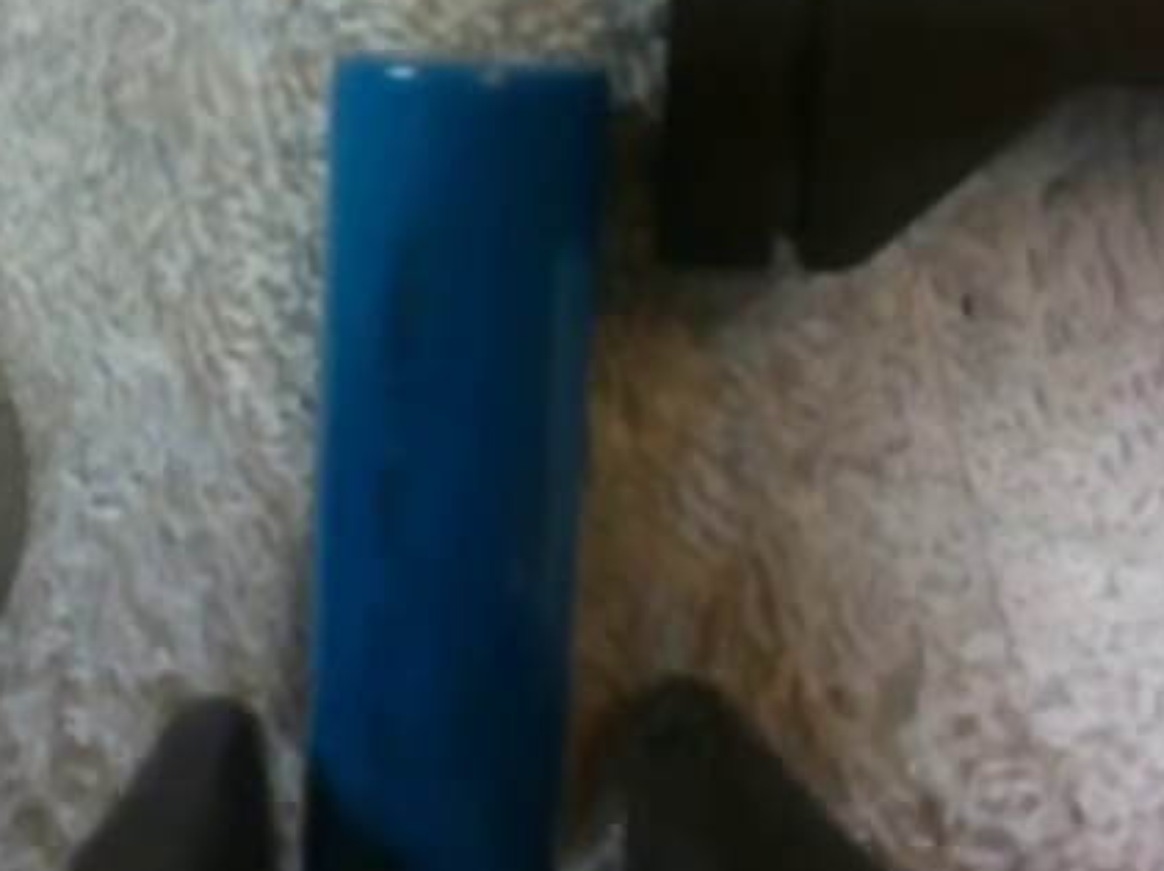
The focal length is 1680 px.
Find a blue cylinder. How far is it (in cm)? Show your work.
Pixel: (465, 172)
Edges: (318, 496), (577, 506)
Apparent span = √((577 - 318)² + (506 - 496)²) = 259 px
Physical span ≈ 1.7 cm
Distance from the camera = focal length · physical span / apparent span = 1680 · 1.7 / 259 = 11.0 cm
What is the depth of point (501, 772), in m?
0.11
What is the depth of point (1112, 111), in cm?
10.9
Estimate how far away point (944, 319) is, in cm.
11.4
